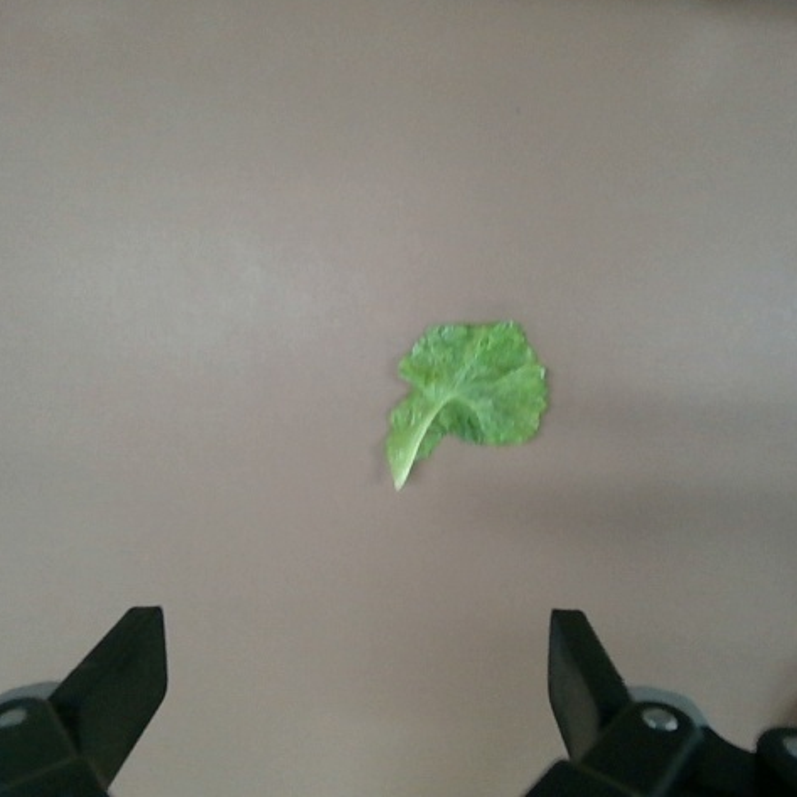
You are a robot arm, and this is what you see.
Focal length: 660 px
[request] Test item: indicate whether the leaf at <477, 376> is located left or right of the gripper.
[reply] Right
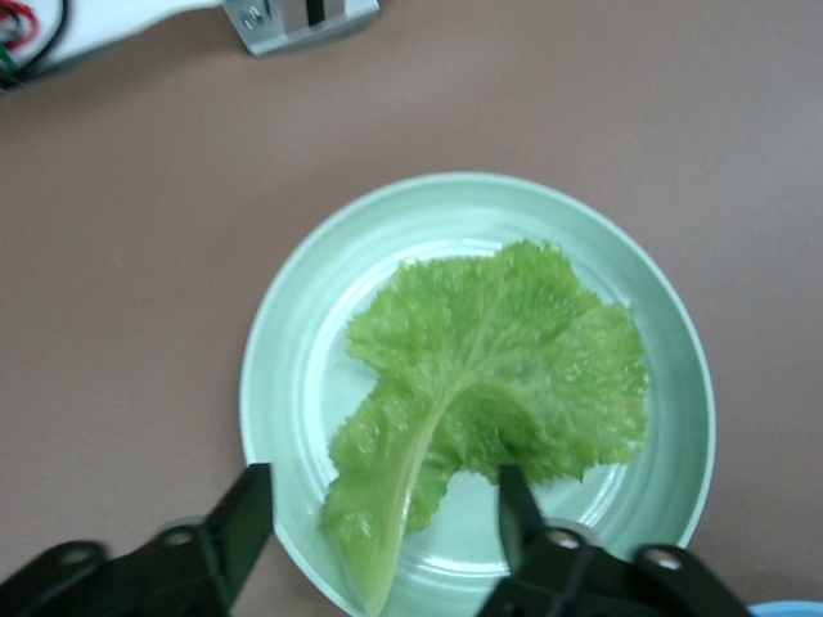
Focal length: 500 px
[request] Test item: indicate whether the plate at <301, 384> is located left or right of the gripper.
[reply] Left
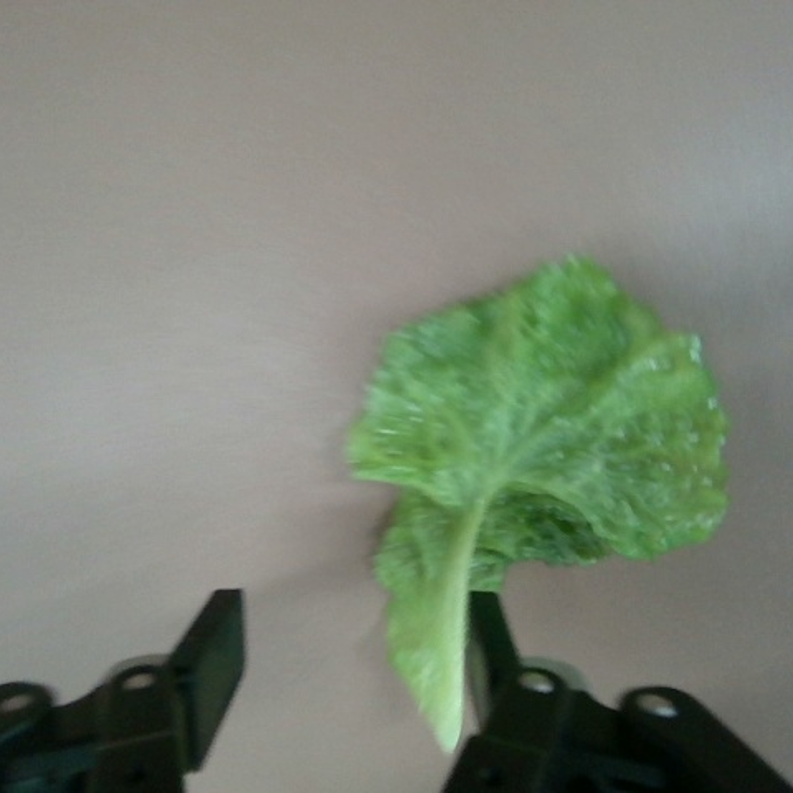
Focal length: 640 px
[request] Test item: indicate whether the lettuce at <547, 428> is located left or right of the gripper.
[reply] Right
